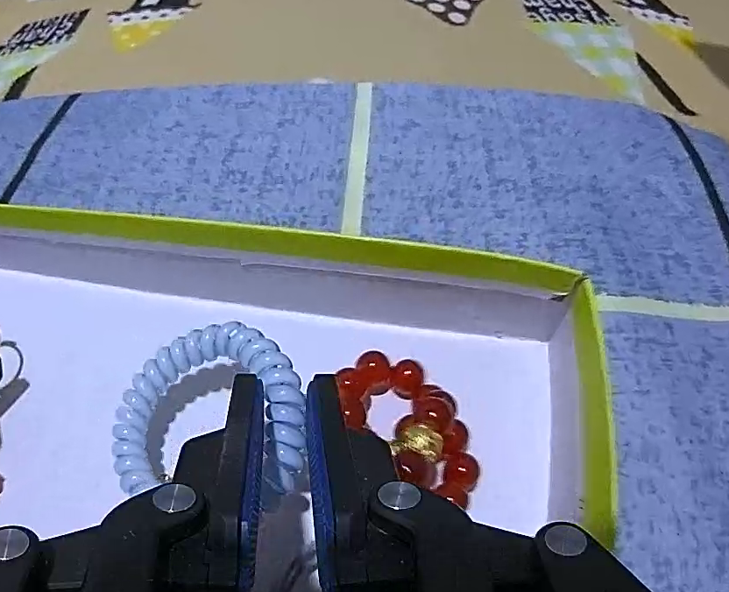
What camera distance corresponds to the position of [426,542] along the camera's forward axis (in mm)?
68

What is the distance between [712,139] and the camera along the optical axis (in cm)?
22.4

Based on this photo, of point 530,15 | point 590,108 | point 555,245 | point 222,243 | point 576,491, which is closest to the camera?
point 576,491

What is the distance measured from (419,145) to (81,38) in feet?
1.347

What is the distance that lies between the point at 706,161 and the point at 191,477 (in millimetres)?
246

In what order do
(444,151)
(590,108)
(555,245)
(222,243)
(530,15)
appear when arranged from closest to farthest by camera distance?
1. (222,243)
2. (555,245)
3. (444,151)
4. (590,108)
5. (530,15)

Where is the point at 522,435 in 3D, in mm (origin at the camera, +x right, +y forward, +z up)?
(45, 143, -39)

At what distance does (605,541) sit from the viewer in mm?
99

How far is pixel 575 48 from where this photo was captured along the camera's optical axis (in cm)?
40.4

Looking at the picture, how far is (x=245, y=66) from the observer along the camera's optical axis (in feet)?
1.269

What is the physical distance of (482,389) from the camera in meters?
0.152

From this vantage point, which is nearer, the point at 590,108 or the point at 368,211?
the point at 368,211

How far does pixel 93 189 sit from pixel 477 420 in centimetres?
17.1

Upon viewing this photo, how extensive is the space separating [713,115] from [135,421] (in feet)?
1.464

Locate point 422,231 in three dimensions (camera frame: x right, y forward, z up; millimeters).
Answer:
(20, 185, 22)

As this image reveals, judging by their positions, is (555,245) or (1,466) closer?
(1,466)

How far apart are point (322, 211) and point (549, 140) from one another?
0.344 ft

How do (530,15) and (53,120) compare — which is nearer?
(53,120)

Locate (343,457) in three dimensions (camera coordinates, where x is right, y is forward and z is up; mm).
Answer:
(-3, 87, -27)

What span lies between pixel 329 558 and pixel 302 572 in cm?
5.9

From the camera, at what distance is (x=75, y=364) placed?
15.3cm

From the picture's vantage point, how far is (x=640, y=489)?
131 millimetres

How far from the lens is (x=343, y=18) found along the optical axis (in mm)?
435
